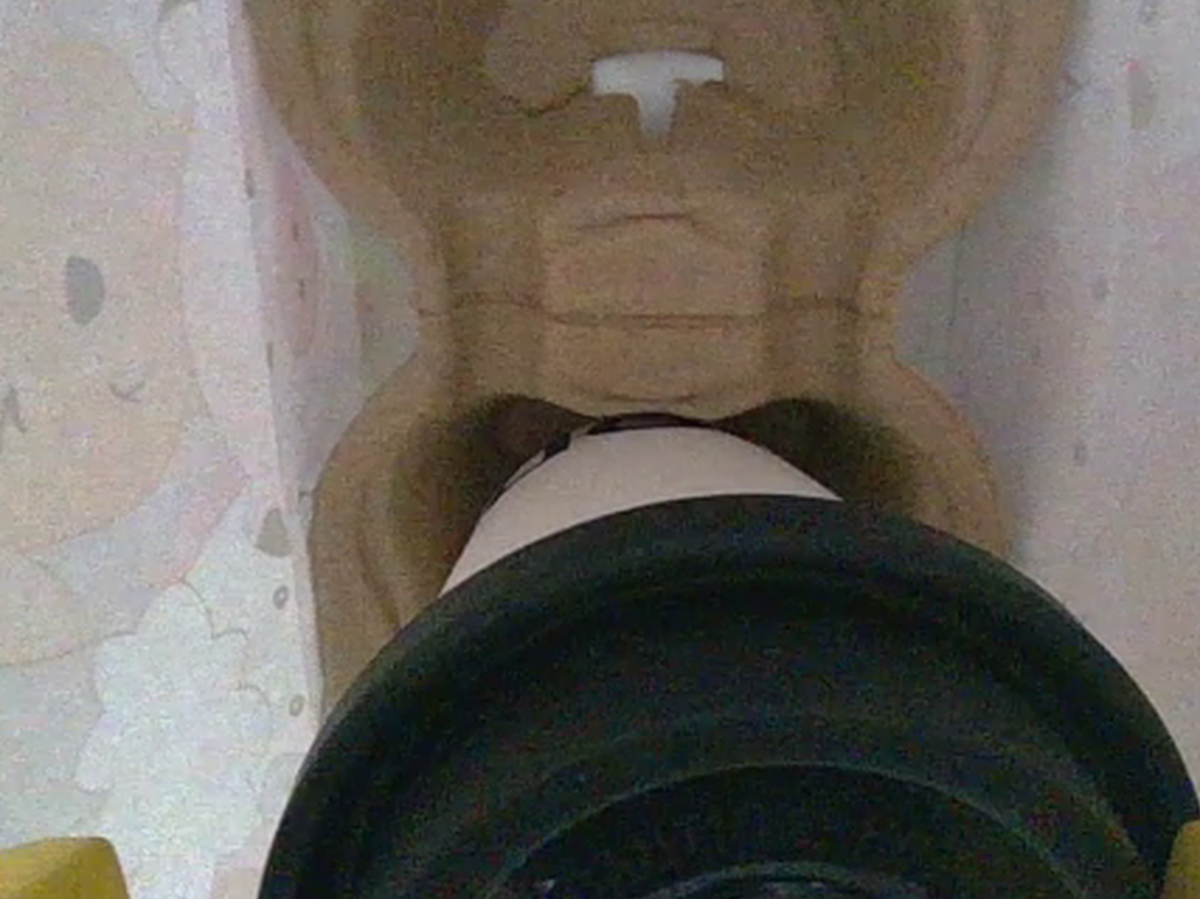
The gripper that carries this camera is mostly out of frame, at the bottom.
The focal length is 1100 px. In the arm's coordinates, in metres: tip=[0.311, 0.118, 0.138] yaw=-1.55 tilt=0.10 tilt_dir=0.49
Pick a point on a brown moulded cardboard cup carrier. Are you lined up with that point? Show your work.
Brown moulded cardboard cup carrier: at (709, 268)
Where the gripper would land: (648, 883)
Offset right in the image ~ 0.007 m
Offset up in the image ~ 0.037 m
Image right, in the arm's axes = (cos(yaw), sin(yaw)) = (cos(-1.55), sin(-1.55)) = (0.021, -1.000)
Image up, in the arm's axes = (-sin(yaw), cos(yaw)) = (1.000, 0.021)
Move = offset right * image right + offset up * image up = 0.007 * (0.021, -1.000) + 0.037 * (1.000, 0.021) = (0.037, -0.006) m
New position = tip + move = (0.311, 0.118) + (0.037, -0.006) = (0.348, 0.112) m
Length of the move = sqrt(0.037**2 + (-0.006)**2) = 0.037 m
Lined up (within 0.02 m)? 0.037 >= 0.02, so no
